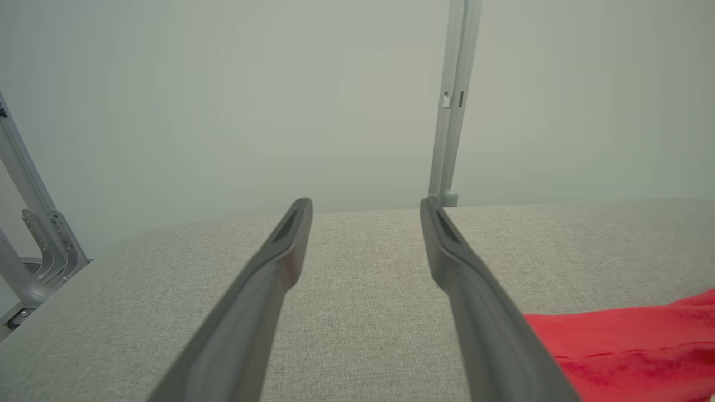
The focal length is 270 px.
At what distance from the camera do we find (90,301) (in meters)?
0.265

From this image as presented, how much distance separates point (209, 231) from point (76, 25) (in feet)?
1.762

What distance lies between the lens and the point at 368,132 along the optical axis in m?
0.644

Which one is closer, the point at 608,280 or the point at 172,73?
the point at 608,280

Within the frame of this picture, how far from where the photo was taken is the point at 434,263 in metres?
0.086

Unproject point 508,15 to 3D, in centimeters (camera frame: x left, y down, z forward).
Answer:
(-31.9, -37.4, 56.6)

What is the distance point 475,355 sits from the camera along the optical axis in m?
0.061

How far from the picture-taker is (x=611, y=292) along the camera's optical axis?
0.831ft

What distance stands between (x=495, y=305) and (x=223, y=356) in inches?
2.42

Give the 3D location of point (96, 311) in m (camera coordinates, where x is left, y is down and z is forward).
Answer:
(0.253, 0.116, 0.252)

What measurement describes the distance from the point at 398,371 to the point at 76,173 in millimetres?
852

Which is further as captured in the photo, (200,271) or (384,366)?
(200,271)

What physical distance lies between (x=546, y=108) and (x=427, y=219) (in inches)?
29.30

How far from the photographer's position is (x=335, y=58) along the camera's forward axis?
57.0 cm

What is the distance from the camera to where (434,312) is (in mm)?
238

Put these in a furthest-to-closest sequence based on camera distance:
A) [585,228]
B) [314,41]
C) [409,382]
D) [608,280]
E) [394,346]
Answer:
[314,41] → [585,228] → [608,280] → [394,346] → [409,382]

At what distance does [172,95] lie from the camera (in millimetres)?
576

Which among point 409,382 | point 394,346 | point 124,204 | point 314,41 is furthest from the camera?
point 124,204

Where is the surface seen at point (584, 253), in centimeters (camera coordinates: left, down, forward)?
(-26.2, 7.1, 30.8)

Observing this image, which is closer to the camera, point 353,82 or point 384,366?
point 384,366

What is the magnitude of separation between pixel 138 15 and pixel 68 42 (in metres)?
0.161

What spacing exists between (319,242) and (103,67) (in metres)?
0.611

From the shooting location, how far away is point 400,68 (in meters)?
0.589
